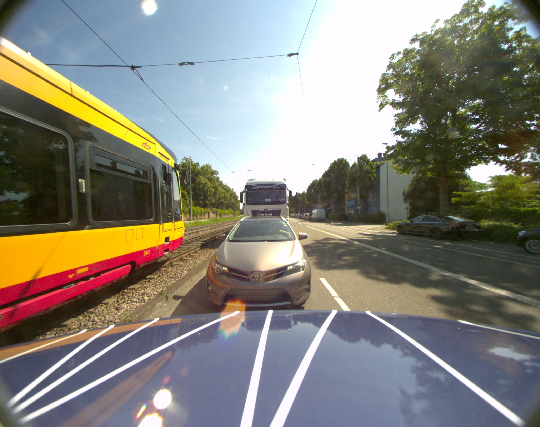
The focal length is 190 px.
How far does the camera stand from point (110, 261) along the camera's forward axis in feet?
10.4

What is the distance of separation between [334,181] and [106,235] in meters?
40.3

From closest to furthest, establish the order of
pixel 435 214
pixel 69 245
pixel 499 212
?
pixel 69 245 < pixel 499 212 < pixel 435 214

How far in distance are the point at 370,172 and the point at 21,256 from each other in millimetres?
35314

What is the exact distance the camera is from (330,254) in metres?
7.37

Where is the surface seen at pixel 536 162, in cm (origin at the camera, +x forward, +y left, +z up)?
(2225, -3117, 625)

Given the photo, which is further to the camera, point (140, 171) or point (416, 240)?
point (416, 240)

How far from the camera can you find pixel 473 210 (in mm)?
15727

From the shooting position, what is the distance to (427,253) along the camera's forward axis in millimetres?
7352

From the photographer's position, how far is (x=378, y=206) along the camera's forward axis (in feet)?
104

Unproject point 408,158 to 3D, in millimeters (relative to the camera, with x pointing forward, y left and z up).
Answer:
(13191, -9584, 3961)

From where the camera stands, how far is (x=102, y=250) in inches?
119

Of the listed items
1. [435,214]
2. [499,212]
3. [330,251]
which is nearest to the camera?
[330,251]

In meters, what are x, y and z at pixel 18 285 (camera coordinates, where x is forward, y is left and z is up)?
(2.03, 2.71, -0.75)

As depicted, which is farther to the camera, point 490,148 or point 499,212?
point 499,212

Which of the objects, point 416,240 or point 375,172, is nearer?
point 416,240

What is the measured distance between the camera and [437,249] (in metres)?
8.40

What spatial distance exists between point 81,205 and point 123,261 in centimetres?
125

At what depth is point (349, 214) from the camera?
37.8m

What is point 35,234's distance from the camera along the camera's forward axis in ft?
7.88

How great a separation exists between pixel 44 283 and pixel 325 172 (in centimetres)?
4454

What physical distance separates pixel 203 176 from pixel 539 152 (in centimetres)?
5800

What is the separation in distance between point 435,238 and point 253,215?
10808mm
